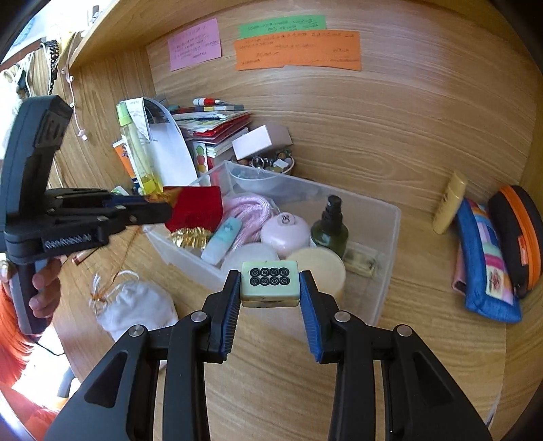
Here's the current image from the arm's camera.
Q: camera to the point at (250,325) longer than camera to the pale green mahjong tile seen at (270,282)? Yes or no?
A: yes
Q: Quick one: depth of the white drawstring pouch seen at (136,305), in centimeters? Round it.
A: Estimated at 17 cm.
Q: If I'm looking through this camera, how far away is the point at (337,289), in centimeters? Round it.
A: It's about 15 cm away.
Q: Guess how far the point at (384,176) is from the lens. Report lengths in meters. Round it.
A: Estimated at 0.30 m.
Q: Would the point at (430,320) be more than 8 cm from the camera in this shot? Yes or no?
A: yes
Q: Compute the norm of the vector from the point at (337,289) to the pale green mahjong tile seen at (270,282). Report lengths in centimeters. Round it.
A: Straight line: 6 cm.
